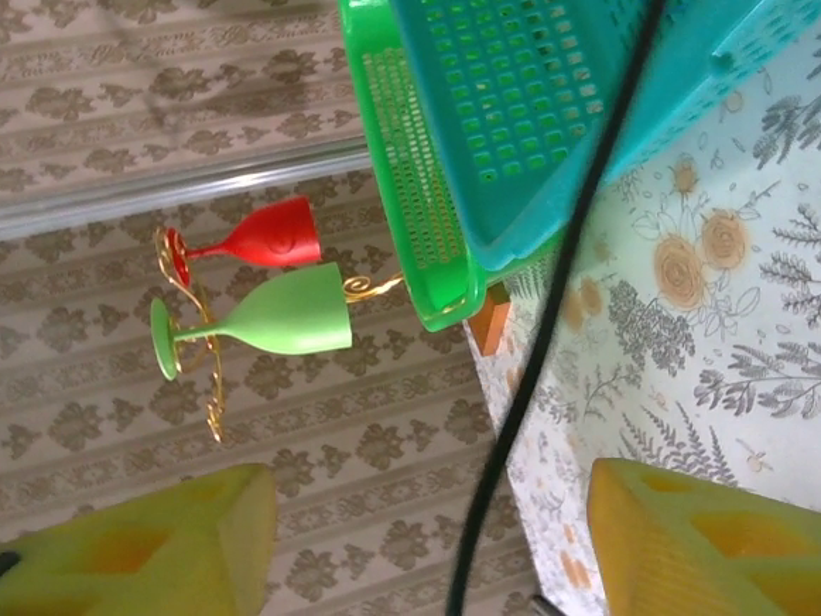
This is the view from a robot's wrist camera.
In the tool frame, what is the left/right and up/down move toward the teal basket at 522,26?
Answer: 5.6 cm to the right; 6.9 cm up
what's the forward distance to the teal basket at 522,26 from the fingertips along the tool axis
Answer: 27.9 cm
